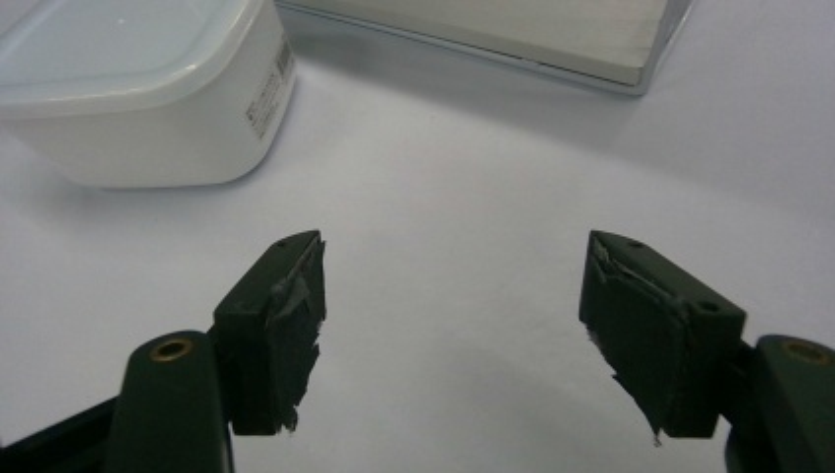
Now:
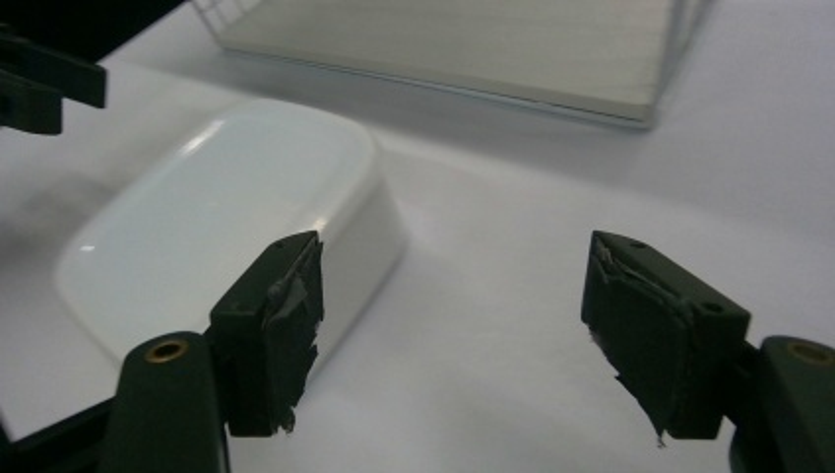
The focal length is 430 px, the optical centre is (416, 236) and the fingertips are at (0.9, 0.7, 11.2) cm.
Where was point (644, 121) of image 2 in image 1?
[635, 86]
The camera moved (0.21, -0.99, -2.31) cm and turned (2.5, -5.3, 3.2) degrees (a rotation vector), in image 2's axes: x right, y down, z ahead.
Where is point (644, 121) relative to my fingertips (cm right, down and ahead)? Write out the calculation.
Match in image 1: (635, 86)
Lens distortion: small
Without the rotation = (635, 86) rotated by (-2.5, 5.3, -3.2) degrees = (675, 86)
Parallax in y = 86 − 121 = -35 px
Pixels from centre = 86 − 236 = -150 px
Depth = (focal length × move down − pixels from centre × move ahead) / parallax = (430 × (-0.99) − (-150) × (-2.31)) / (-35) = (-425.7 − 346.5) / (-35) = -772.2 / (-35) = 22.1 cm
Right of the camera = (x − centre x) × depth / focal length = (644 − 416) × 22.1 / 430 = 11.7 cm
Down from the camera = (y − centre y) × depth / focal length = (121 − 236) × 22.1 / 430 = -5.9 cm
Offset = (right, down, depth) − fingertips = (11.7, -5.9, 22.1) − (0.9, 0.7, 11.2) = (10.8, -6.6, 10.9) cm
Is that point where the fingertips would close? no
